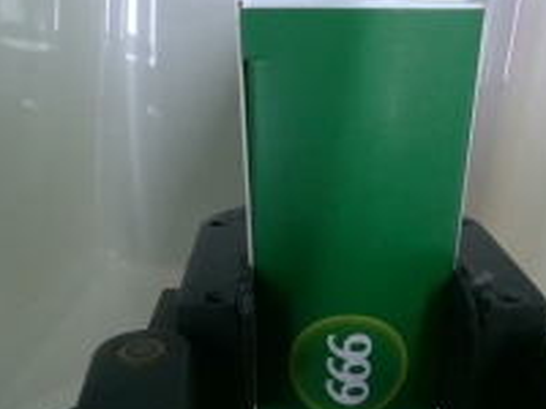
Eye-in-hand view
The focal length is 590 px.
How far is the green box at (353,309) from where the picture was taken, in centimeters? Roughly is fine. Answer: approximately 9 centimeters
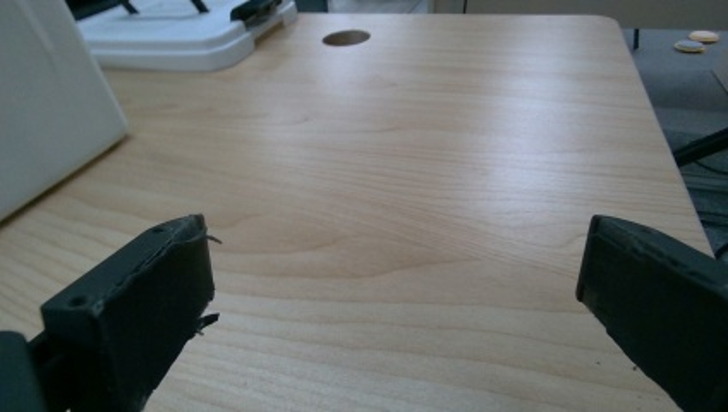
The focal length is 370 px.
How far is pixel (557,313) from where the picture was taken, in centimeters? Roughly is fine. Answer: approximately 13 centimeters
